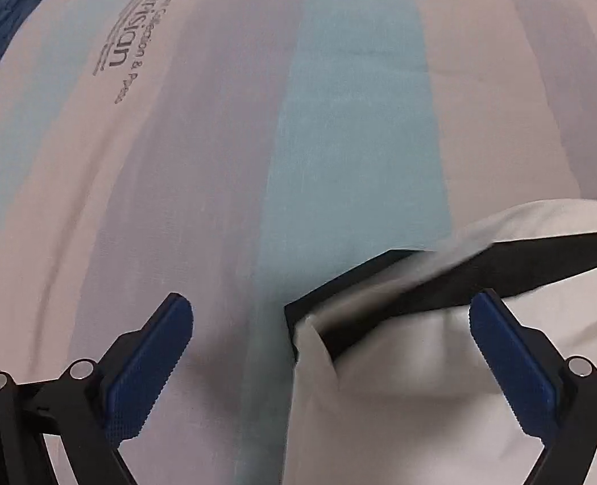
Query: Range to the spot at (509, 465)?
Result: About 14.6 cm
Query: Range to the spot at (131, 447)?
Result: About 18.1 cm
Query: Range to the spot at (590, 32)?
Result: About 30.4 cm
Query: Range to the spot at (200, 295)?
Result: About 23.2 cm
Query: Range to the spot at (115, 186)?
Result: About 27.6 cm
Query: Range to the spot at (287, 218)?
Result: About 25.5 cm
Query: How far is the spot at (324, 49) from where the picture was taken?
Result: About 32.6 cm
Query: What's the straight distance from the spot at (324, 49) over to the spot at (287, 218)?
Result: About 20.0 cm
